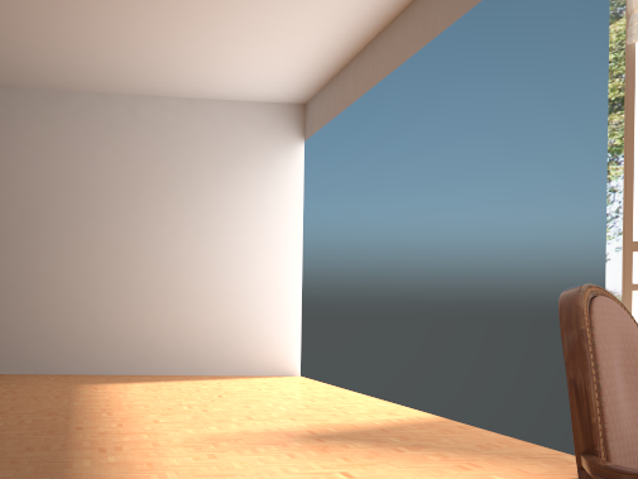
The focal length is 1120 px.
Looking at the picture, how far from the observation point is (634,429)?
2130 mm

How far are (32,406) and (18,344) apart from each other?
5579mm

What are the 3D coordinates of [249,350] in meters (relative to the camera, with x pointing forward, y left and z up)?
(16.22, 1.01, -1.62)

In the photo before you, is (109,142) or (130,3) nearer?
(130,3)

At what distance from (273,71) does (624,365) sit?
41.4ft

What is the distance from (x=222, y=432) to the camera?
26.8 ft

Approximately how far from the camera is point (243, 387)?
13.5m

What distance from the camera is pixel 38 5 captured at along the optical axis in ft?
38.1

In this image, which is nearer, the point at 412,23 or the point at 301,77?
the point at 412,23

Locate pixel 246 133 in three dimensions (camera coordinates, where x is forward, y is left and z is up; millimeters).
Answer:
(16426, 1050, 1537)

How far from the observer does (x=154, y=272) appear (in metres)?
16.0

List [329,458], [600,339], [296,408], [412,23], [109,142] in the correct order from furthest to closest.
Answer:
[109,142], [412,23], [296,408], [329,458], [600,339]

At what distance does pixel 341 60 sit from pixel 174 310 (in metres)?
4.56

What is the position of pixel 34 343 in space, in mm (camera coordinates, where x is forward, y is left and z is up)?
(15622, 3987, -1454)

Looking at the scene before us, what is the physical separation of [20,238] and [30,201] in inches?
21.0

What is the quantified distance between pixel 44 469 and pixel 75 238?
32.9ft

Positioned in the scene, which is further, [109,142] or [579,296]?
[109,142]

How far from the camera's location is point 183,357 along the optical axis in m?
16.0

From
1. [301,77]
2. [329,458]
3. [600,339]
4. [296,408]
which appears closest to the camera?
[600,339]

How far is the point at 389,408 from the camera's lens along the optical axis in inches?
419

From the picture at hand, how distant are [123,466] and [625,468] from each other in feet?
15.4

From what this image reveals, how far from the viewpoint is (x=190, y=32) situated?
12.6 m

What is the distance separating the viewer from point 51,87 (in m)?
15.7
